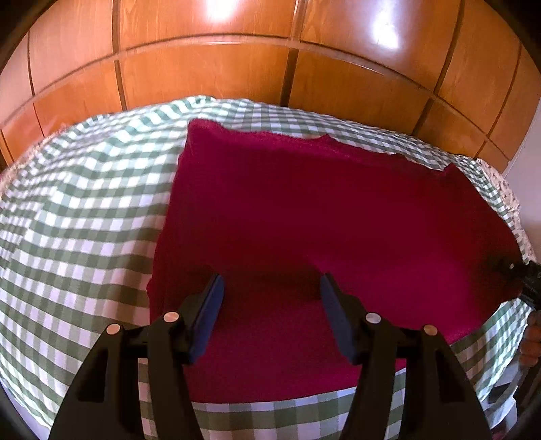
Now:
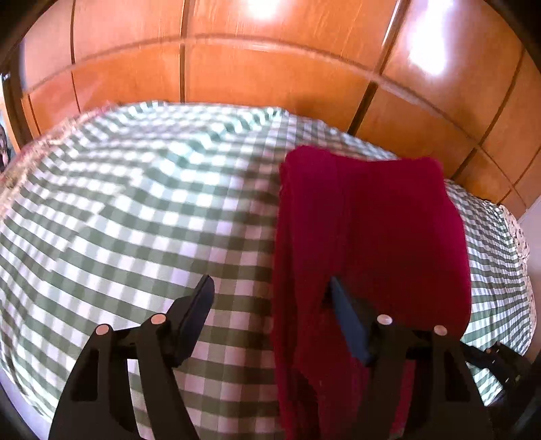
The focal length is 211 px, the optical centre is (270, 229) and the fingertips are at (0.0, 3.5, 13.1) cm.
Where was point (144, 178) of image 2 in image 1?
[73, 175]
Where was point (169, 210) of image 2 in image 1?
[89, 196]
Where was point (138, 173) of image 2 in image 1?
[72, 172]
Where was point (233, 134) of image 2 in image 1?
[150, 125]
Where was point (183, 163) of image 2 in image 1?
[104, 158]
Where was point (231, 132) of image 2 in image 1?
[147, 124]
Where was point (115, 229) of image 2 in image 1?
[51, 219]
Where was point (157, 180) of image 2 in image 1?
[83, 175]
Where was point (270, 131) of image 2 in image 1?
[186, 115]
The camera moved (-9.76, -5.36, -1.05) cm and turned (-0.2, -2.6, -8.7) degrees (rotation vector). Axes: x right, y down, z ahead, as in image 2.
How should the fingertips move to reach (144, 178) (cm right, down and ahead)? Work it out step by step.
Same point in image 1: (73, 175)
Lens distortion: too large to triangulate
Depth by eye ≈ 19.7 cm
Right of the camera ≈ -13.8 cm
Down from the camera ≈ -5.5 cm
From the fingertips = (right, down, depth) - fingertips = (-13.8, -5.5, 19.7) - (0.0, 3.5, 13.1) = (-13.8, -9.0, 6.6) cm
Would the fingertips close on that exact spot? no
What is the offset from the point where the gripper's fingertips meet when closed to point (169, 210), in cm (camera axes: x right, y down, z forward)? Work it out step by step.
Same point in image 1: (89, 196)
Lens distortion: too large to triangulate
Depth by eye ≈ 20.4 cm
Right of the camera ≈ -10.7 cm
Down from the camera ≈ -2.0 cm
From the fingertips = (right, down, depth) - fingertips = (-10.7, -2.0, 20.4) - (0.0, 3.5, 13.1) = (-10.7, -5.5, 7.3) cm
Would the fingertips close on that exact spot? no
